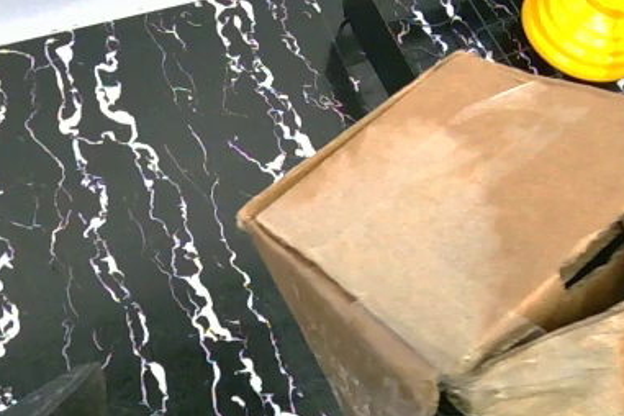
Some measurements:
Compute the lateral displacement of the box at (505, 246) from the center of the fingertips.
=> 4.8 centimetres to the right
